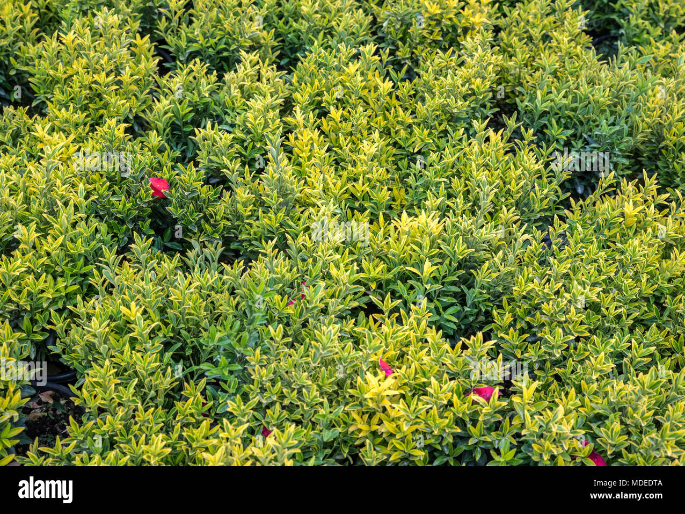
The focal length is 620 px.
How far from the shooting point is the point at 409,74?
5361mm

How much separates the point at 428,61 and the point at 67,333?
3.41 m

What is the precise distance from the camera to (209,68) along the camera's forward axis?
5.23 m

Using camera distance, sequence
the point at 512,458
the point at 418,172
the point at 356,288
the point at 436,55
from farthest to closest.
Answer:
the point at 436,55 > the point at 418,172 > the point at 356,288 > the point at 512,458

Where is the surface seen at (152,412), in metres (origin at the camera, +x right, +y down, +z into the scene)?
(-0.97, 0.79, 3.14)

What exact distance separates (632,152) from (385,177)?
2.14m

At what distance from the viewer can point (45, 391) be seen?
12.4 ft

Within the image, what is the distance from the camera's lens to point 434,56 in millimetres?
5194

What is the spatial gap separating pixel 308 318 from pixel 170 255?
4.10ft

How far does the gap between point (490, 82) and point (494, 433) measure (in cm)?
304

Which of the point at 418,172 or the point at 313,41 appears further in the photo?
the point at 313,41

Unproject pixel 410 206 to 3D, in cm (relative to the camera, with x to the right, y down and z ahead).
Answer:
(47, -35, 429)

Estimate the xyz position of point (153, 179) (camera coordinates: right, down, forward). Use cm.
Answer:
(-125, -52, 409)

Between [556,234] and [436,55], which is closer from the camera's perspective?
[556,234]

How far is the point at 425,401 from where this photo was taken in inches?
123

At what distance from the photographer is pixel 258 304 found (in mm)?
3383

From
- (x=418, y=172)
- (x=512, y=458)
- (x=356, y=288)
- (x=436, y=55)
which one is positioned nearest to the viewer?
(x=512, y=458)

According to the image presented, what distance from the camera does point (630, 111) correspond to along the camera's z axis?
4.84 meters

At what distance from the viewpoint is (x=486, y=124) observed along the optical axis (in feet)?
15.9

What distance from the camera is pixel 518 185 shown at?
4.24m

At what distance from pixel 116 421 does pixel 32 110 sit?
3100mm

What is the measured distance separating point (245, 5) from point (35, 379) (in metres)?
3.51
